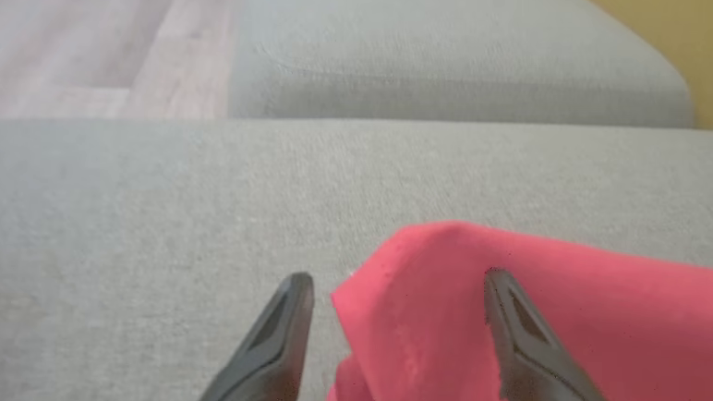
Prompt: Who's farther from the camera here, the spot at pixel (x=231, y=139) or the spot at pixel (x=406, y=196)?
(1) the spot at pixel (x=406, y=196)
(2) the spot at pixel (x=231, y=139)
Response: (2)

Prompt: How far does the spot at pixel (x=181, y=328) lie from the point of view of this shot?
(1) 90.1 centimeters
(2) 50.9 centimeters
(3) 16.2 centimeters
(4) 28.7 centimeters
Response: (3)

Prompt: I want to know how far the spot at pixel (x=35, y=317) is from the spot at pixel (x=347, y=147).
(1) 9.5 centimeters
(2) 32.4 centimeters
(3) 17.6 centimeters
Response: (3)

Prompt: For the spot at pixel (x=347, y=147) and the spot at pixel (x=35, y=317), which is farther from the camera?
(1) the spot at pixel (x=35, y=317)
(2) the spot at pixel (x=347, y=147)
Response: (2)

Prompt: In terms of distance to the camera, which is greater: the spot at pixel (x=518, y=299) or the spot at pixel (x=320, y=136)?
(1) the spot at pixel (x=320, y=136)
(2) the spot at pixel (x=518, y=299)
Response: (1)

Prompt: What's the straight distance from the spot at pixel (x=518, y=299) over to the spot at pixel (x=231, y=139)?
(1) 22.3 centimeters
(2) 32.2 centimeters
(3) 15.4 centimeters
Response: (1)

